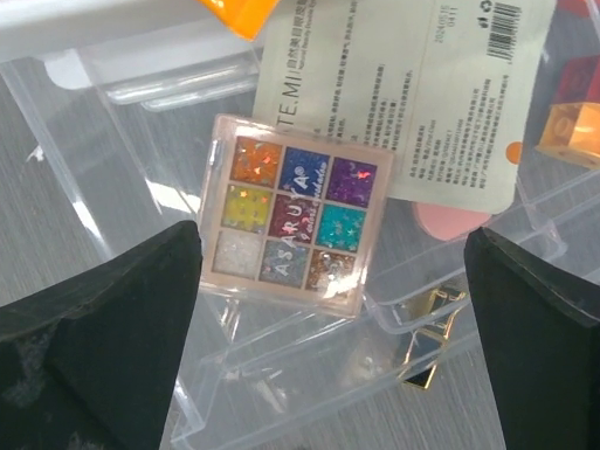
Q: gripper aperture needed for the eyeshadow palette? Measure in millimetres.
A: Approx. 69 mm
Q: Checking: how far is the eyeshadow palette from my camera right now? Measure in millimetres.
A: Approx. 200 mm
